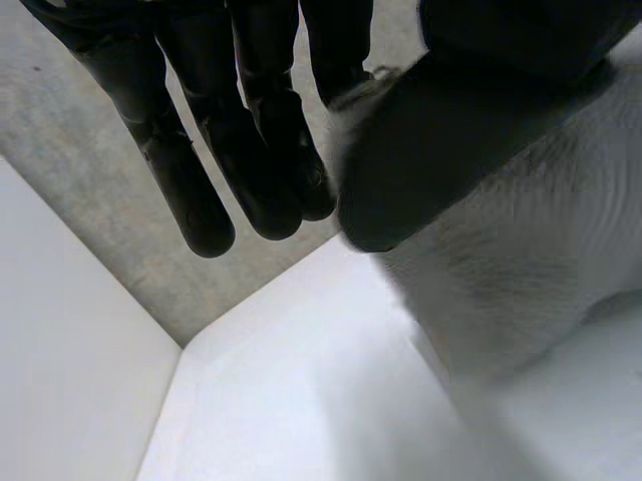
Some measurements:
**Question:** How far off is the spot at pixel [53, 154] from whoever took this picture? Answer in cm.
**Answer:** 60.0 centimeters from the camera.

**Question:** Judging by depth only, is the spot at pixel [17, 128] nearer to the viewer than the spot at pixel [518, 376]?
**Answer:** No.

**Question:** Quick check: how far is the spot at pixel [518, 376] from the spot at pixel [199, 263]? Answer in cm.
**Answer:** Roughly 55.6 centimeters.

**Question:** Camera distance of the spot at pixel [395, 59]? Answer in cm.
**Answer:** It's about 64.1 centimeters away.

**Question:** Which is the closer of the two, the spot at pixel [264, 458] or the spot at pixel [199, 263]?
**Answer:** The spot at pixel [264, 458].

